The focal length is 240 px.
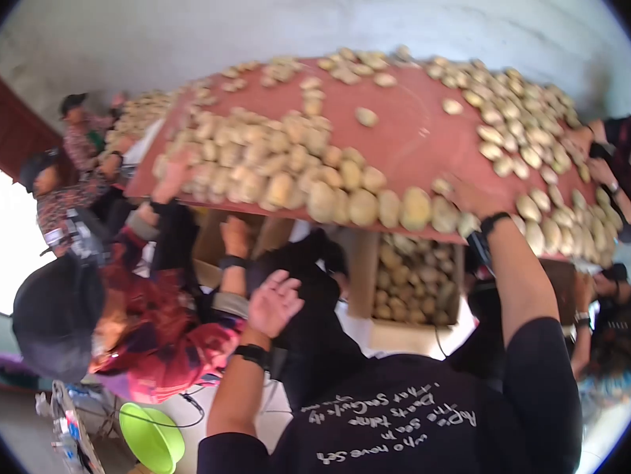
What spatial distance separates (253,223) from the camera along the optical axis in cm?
112.7

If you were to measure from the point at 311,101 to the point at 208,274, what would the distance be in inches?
31.67

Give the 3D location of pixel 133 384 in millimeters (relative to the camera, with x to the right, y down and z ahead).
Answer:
(-324, 269, 283)

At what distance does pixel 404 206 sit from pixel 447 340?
42.7cm

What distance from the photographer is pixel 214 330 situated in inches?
19.15

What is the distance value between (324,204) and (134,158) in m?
1.110

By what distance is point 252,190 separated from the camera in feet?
1.875

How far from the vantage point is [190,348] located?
0.412 metres

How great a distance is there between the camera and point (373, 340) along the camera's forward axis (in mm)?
683

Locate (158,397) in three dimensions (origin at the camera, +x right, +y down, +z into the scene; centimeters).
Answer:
(-28.8, 30.1, 30.5)

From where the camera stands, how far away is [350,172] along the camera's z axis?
0.585 m

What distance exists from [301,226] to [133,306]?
66.4cm

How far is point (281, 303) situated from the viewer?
1.531ft

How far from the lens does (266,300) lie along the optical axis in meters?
0.469

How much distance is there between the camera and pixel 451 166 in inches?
22.47

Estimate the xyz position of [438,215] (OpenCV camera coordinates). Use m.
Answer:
(0.281, -0.048, 0.505)

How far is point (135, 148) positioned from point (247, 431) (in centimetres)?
139.6
